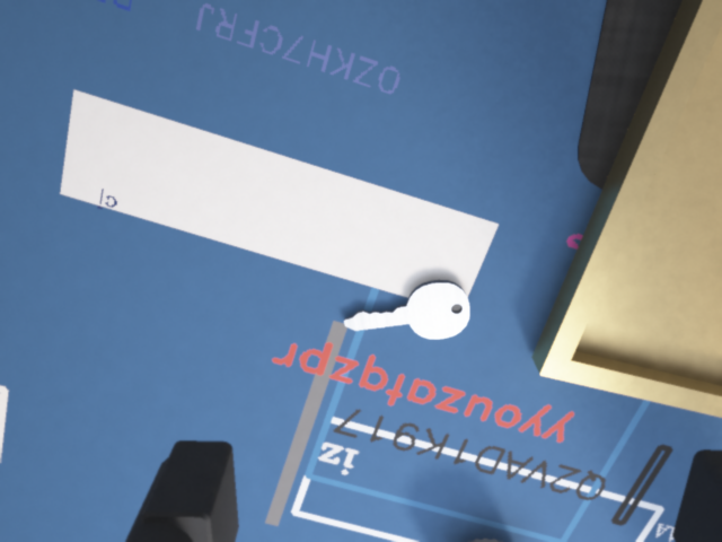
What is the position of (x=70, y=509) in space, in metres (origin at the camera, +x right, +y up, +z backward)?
(-0.114, -0.093, -0.238)

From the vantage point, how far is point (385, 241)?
194 millimetres

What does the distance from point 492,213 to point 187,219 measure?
0.096 m

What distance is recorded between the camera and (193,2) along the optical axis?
168mm

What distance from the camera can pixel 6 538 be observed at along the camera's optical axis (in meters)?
0.244

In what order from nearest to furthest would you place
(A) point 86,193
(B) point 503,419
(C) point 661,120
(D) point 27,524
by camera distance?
1. (C) point 661,120
2. (A) point 86,193
3. (B) point 503,419
4. (D) point 27,524

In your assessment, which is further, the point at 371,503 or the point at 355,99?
the point at 371,503

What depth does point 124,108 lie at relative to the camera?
17.9 centimetres

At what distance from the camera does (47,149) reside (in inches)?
7.24

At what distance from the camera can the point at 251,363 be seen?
212 millimetres

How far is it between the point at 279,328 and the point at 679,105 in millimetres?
137

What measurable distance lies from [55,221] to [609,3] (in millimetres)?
176

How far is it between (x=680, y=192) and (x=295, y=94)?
118 mm

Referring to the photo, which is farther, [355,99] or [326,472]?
[326,472]

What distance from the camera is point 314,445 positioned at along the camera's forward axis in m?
0.225

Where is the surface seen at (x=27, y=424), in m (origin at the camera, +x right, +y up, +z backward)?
(-0.122, -0.056, -0.223)

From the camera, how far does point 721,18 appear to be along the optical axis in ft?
0.512

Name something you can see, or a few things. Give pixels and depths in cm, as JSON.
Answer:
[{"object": "key", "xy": [422, 312], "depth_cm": 20.0}]
